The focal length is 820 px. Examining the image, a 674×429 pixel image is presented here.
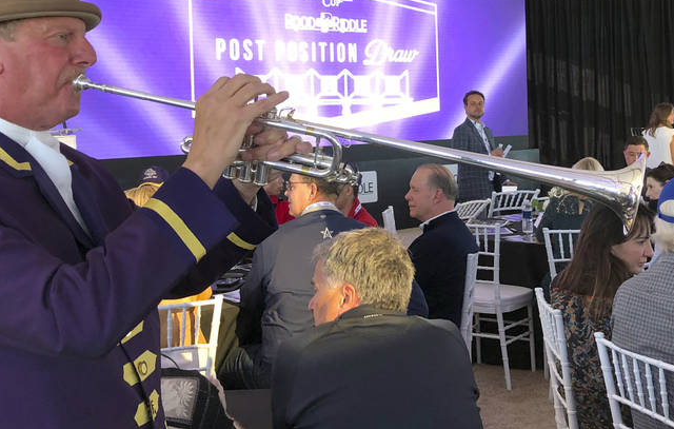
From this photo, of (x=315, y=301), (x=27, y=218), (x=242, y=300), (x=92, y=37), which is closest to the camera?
(x=27, y=218)

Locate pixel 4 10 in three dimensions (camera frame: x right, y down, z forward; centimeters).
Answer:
(-45, -28, 112)

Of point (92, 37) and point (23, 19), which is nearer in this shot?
point (23, 19)

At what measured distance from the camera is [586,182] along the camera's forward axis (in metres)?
1.86

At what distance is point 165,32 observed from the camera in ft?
23.4

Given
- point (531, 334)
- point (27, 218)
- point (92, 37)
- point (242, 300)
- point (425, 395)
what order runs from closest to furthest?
1. point (27, 218)
2. point (425, 395)
3. point (242, 300)
4. point (531, 334)
5. point (92, 37)

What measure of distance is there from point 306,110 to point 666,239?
19.7ft

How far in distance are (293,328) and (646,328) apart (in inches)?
54.9

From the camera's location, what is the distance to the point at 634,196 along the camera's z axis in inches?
75.8

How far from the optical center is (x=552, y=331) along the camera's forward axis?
2714 mm

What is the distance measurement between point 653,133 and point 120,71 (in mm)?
5240

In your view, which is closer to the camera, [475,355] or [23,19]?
[23,19]

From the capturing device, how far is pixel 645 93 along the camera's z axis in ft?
39.3

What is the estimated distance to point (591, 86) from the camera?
1186cm

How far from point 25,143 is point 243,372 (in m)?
2.30

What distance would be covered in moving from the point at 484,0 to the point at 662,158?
3025 millimetres

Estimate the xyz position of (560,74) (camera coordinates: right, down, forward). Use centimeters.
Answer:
(328, -205, 1181)

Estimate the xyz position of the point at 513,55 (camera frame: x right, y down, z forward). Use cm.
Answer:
(220, -198, 1006)

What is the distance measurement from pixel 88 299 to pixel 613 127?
11.9 meters

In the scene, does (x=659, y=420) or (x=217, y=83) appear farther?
(x=659, y=420)

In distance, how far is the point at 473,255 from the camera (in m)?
3.97

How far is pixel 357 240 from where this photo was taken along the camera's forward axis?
7.24 feet

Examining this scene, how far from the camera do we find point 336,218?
335 cm
